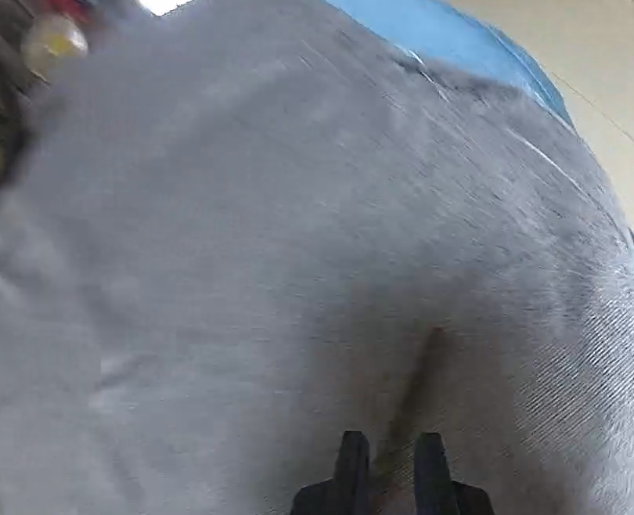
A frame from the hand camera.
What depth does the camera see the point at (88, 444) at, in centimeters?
21.8 cm

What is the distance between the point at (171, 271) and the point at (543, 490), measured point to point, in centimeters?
20.5 cm

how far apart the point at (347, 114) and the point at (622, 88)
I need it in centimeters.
103.0 cm

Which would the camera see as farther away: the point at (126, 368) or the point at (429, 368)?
The point at (126, 368)

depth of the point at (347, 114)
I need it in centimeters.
25.6 cm

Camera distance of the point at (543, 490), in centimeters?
13.1 cm

